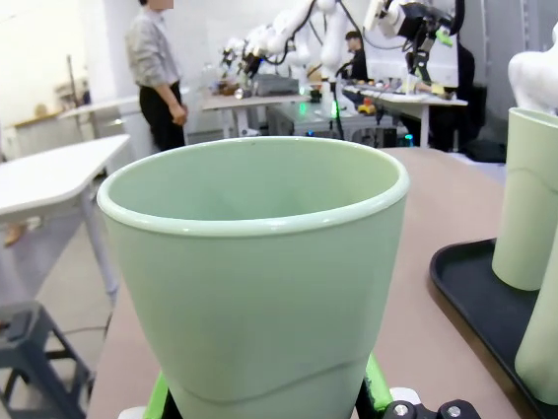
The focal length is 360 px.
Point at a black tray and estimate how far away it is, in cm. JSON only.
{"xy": [496, 310], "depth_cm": 25.5}
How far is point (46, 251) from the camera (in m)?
2.366
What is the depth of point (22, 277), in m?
2.092
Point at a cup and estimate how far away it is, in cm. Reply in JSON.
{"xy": [254, 244], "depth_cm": 5.9}
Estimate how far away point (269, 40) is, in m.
1.769
